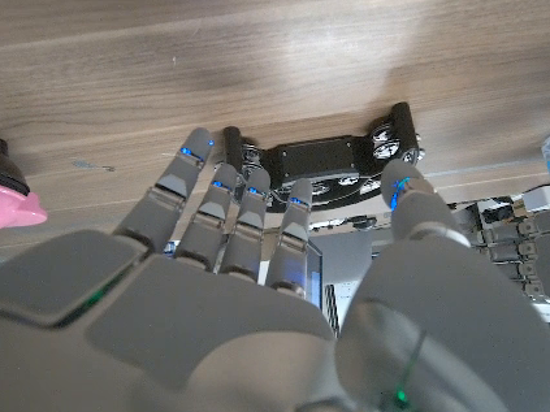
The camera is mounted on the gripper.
Locate the tambourine with one point. If something is missing from the image, reply N/A.
Answer: (327, 165)
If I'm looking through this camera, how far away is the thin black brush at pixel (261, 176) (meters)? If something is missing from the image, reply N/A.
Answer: N/A
Which of the surface at (11, 85) and the surface at (167, 34) is the camera farther from?
Answer: The surface at (11, 85).
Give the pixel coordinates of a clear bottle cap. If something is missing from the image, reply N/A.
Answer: N/A
